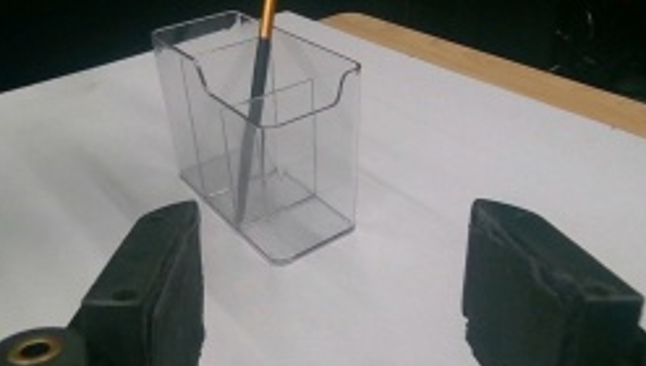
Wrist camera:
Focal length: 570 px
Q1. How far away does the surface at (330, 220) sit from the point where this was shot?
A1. 32.4 cm.

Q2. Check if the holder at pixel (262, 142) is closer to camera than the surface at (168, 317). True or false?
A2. False.

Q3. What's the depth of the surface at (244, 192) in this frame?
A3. 30.6 cm.

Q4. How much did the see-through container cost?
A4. Can't tell from the photo

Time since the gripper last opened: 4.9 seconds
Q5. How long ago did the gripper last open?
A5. The gripper last opened 4.9 seconds ago.

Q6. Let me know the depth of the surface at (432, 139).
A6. 42.8 cm.

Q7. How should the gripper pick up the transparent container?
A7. Close gently on its sides and keep it upright so that it doesn't crack or tip out what's inside.

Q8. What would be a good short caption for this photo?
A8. Clear plastic holder between gripper fingers

